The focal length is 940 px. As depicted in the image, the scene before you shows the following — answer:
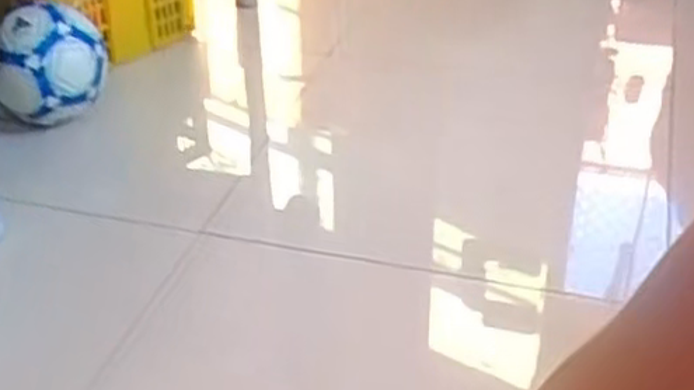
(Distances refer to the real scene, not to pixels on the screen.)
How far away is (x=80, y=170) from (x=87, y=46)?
1.135 feet

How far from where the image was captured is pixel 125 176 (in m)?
1.799

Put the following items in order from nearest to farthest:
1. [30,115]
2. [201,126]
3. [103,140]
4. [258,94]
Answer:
[30,115] → [103,140] → [201,126] → [258,94]

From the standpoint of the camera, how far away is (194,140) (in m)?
1.922

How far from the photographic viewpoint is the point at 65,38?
138.2 centimetres

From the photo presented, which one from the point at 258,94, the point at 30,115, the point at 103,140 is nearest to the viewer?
the point at 30,115

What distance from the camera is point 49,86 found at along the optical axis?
137.8cm

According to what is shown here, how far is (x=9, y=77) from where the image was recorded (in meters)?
1.369

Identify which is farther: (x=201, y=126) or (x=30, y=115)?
(x=201, y=126)

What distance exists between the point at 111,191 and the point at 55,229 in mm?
533

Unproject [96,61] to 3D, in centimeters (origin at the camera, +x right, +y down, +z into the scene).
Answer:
(-38.9, -20.8, 143.0)

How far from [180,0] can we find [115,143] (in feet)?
0.964

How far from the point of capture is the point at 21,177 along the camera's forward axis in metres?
1.649

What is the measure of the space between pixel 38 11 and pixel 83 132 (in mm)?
285

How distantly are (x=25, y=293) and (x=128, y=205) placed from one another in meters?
0.643

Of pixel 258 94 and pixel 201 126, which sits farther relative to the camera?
pixel 258 94

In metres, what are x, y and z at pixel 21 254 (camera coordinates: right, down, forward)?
(-0.443, 0.081, 1.245)

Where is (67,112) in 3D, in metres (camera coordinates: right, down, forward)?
(-0.434, -0.128, 1.430)

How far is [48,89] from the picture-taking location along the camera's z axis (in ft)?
4.530

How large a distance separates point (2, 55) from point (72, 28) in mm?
111

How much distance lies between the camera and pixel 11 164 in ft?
5.168

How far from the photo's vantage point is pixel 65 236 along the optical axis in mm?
1254
